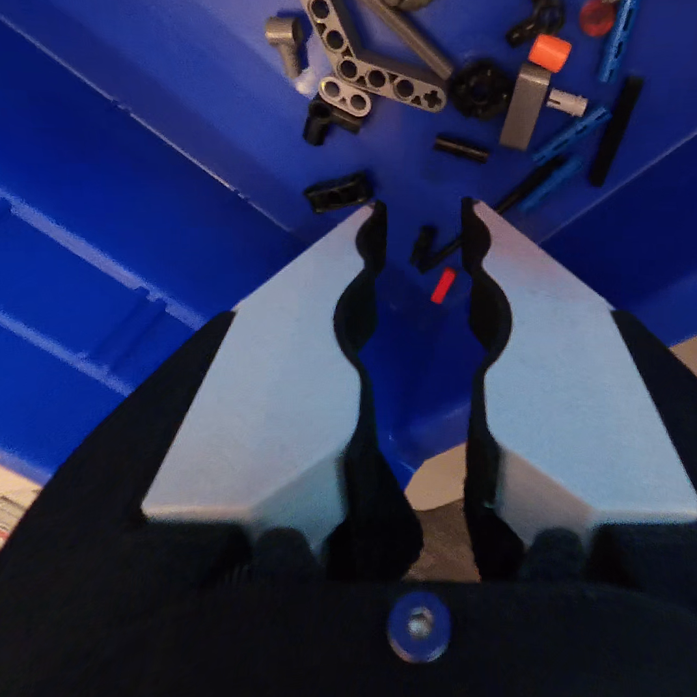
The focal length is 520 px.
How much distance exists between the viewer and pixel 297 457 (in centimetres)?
7.4

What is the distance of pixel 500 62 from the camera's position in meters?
0.12

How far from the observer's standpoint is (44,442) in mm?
141

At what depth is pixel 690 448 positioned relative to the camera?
67 millimetres

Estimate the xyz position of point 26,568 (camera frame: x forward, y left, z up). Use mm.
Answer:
(68, 34, -23)

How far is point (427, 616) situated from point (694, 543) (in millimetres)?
32

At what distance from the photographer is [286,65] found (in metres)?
0.14

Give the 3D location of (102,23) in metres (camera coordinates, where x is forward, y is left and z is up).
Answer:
(0.155, 0.072, 0.099)

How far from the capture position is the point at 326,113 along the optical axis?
15.0 centimetres

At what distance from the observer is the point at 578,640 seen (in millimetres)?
51

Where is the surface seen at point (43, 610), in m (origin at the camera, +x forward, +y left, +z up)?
(0.065, 0.030, -0.025)

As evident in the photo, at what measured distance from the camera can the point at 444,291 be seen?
0.608 feet

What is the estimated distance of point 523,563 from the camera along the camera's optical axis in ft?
0.20
